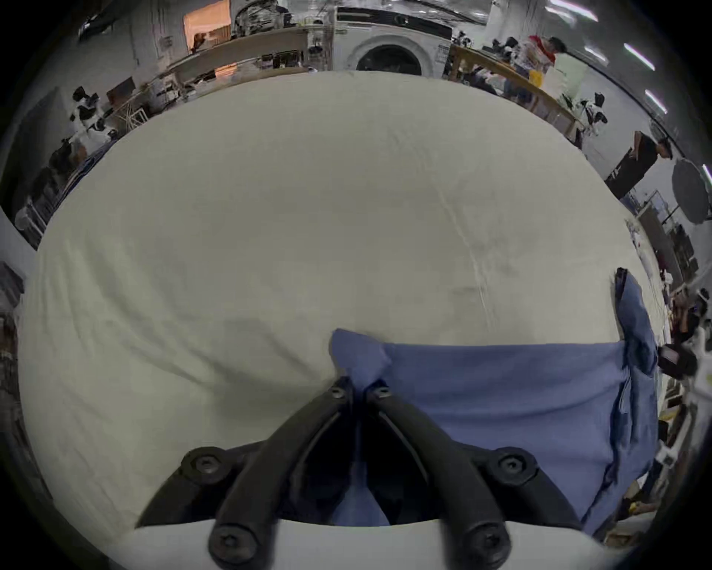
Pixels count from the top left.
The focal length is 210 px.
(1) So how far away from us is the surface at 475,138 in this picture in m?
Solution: roughly 0.22 m
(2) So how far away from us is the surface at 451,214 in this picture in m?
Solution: roughly 0.15 m
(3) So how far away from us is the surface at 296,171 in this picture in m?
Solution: roughly 0.16 m
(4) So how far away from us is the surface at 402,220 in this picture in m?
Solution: roughly 0.15 m
